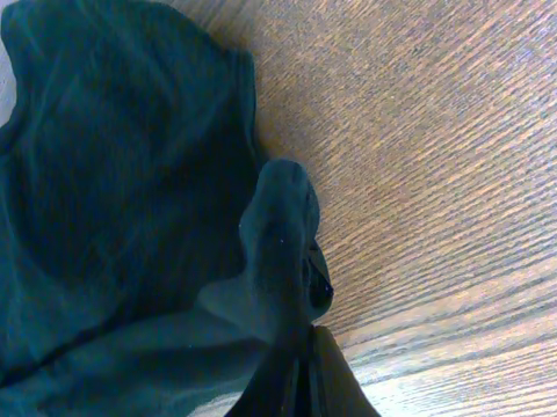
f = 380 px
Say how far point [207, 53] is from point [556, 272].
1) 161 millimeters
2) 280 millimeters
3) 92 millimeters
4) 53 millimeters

1

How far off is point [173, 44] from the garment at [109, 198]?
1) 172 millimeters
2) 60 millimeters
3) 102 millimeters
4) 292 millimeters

3

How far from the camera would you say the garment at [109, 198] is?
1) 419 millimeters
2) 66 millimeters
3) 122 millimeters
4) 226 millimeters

4

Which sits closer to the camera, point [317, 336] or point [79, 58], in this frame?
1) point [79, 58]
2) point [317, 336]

2

